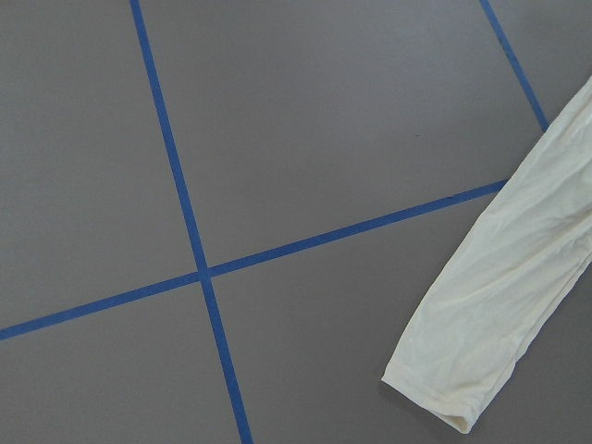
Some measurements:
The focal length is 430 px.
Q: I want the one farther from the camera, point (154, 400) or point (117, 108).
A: Point (117, 108).
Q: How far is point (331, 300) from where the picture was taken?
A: 421 mm.
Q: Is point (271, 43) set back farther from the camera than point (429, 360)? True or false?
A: True.
